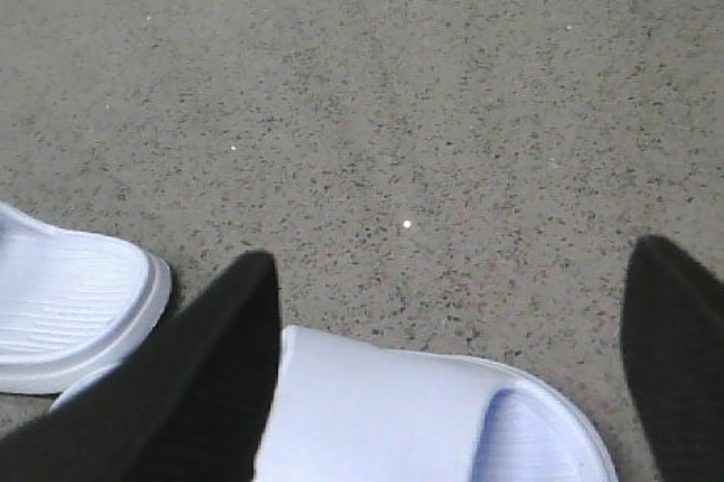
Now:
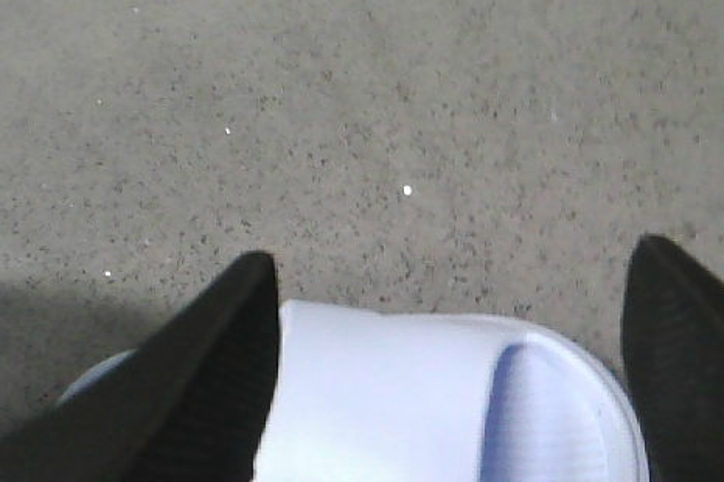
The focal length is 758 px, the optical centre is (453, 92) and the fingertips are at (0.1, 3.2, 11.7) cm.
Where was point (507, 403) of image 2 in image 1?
[495, 447]
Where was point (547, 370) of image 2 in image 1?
[534, 418]
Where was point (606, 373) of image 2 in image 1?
[589, 425]
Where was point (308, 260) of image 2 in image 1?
[305, 285]
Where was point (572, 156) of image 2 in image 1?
[569, 204]
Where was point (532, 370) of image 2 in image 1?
[519, 417]
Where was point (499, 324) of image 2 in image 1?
[489, 367]
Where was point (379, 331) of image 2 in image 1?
[375, 364]
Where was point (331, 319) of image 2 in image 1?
[330, 347]
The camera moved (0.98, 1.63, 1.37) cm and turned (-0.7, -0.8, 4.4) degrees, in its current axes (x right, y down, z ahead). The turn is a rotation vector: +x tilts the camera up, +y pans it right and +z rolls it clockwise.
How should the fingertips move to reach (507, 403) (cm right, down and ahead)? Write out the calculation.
Match in image 1: (495, 447)
Lens distortion: small
Corrected for the turn = (495, 447) rotated by (0.7, 0.8, -4.4) degrees = (532, 432)
Disparity in y = 432 - 403 = 29 px
Pixels from centre = 432 - 92 = 340 px
Depth = (focal length * move down - pixels from centre * move ahead) / disparity = (758 * 1.63 - 340 * 1.37) / 29 = (1235.54 - 465.8) / 29 = 769.74 / 29 = 26.5 cm
Right of the camera: about 1.9 cm
Down from the camera: about 10.7 cm
From the fingertips = (right, down, depth) - fingertips = (1.9, 10.7, 26.5) - (0.1, 3.2, 11.7) = (1.8, 7.5, 14.8) cm
Would the fingertips close on that exact spot? no
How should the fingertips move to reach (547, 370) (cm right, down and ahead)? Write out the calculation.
Match in image 1: (534, 418)
Lens distortion: small
Corrected for the turn = (534, 418) rotated by (0.7, 0.8, -4.4) degrees = (569, 400)
Disparity in y = 400 - 370 = 30 px
Pixels from centre = 400 - 92 = 308 px
Depth = (focal length * move down - pixels from centre * move ahead) / disparity = (758 * 1.63 - 308 * 1.37) / 30 = (1235.54 - 421.96) / 30 = 813.58 / 30 = 27.1 cm
Right of the camera = (x - centre x) * depth / focal length = (547 - 453) * 27.1 / 758 = 3.4 cm
Down from the camera = (y - centre y) * depth / focal length = (370 - 92) * 27.1 / 758 = 9.9 cm
From the fingertips = (right, down, depth) - fingertips = (3.4, 9.9, 27.1) - (0.1, 3.2, 11.7) = (3.3, 6.7, 15.4) cm
Would the fingertips close on that exact spot? no
